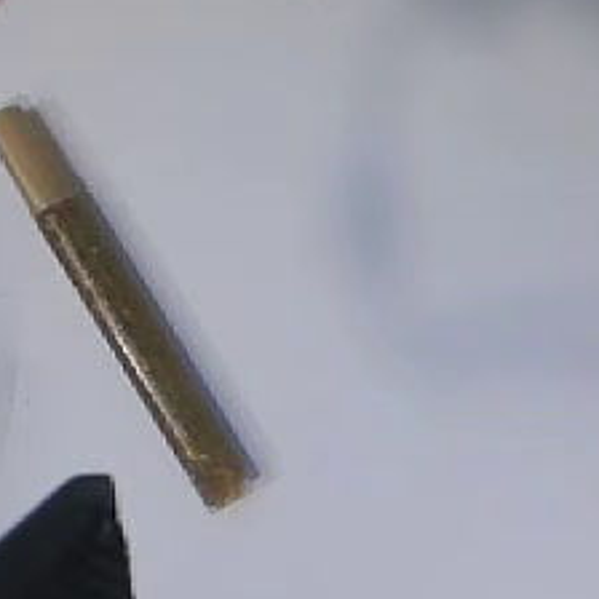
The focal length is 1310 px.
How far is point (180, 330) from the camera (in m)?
0.38
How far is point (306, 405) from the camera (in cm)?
37.7
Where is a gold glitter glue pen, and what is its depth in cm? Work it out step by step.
Position in the image: (145, 343)
Edges: (5, 110), (236, 495)
Size in the image = √((236 − 5)² + (495 − 110)²) = 449 px
Actual size ≈ 12.9 cm
Depth = focal length × actual size / size in the image = 1310 × 12.9 / 449 = 37.6 cm
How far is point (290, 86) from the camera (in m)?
0.38
